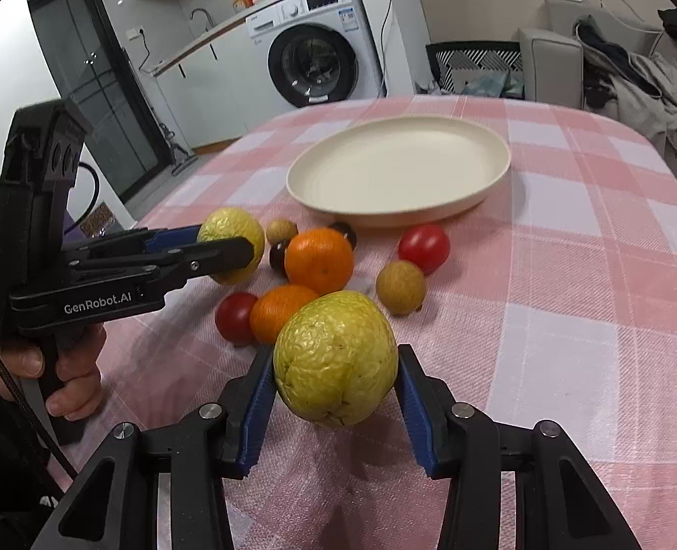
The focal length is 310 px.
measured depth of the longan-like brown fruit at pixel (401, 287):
147 mm.
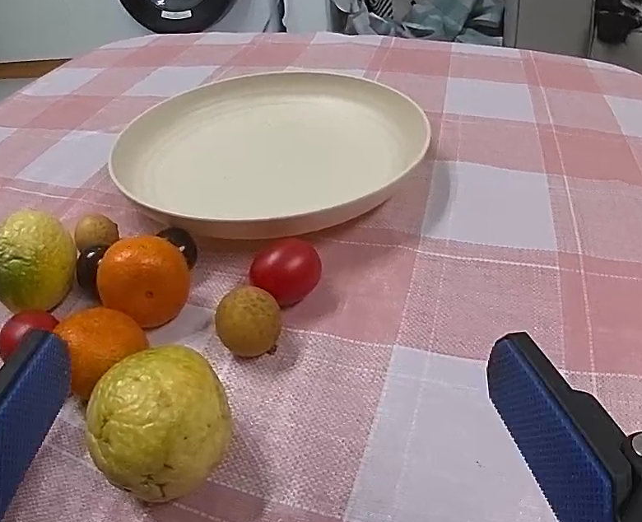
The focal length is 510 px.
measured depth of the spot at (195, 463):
136 mm.
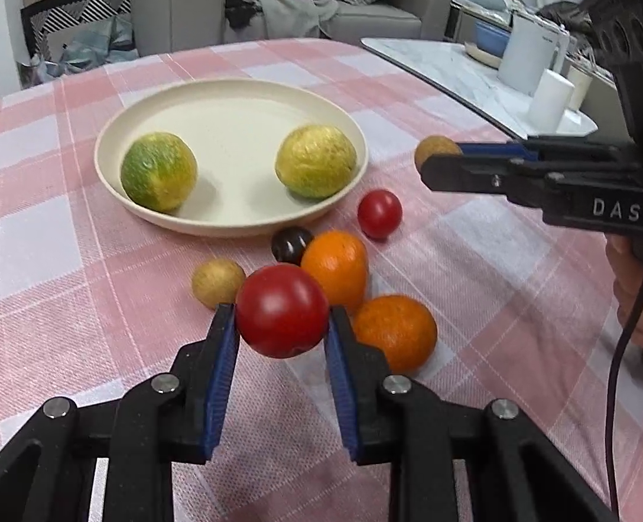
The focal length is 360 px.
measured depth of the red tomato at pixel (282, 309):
107 mm.
